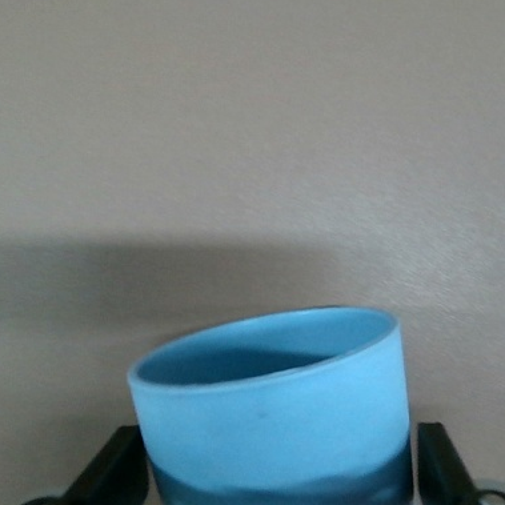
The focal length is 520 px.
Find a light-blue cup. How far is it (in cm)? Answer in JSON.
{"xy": [273, 416], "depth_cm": 11.7}
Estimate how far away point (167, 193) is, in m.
0.189
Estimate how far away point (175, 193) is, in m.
0.189
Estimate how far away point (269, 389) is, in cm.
11.6
